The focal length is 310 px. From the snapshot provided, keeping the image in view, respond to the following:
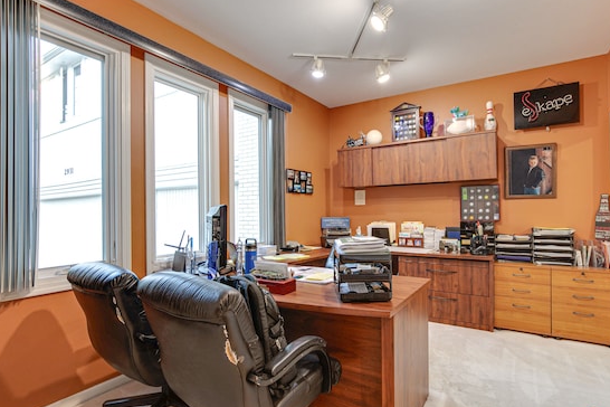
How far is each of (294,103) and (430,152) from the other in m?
1.90

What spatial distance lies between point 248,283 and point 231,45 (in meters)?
2.72

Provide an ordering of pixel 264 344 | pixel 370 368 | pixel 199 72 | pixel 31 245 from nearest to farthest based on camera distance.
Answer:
1. pixel 264 344
2. pixel 370 368
3. pixel 31 245
4. pixel 199 72

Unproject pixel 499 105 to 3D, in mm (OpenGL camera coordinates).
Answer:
(2349, 1172, -3669)

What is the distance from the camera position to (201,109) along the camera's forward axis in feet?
10.3

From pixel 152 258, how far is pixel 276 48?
2.32m

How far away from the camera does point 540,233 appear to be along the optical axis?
10.2 feet

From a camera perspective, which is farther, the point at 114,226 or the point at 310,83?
the point at 310,83

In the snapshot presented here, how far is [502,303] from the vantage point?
3.18 meters

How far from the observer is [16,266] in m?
1.86

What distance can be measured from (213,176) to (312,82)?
1.85m

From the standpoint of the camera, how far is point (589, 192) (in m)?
3.19

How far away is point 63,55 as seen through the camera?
90.2 inches

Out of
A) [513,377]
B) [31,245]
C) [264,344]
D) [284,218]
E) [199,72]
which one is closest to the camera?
[264,344]

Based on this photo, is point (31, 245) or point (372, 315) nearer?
point (372, 315)

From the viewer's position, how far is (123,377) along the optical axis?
2.38 m

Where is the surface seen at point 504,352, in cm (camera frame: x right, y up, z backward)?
(179, -134, -268)

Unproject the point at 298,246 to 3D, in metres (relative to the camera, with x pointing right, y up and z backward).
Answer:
(-0.07, -0.53, -3.84)

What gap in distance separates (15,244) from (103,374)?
1.09 meters

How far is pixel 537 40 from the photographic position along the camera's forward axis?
295cm

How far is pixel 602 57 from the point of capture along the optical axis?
10.3 ft

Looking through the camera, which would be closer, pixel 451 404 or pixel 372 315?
pixel 372 315

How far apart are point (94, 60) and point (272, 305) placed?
7.66 feet
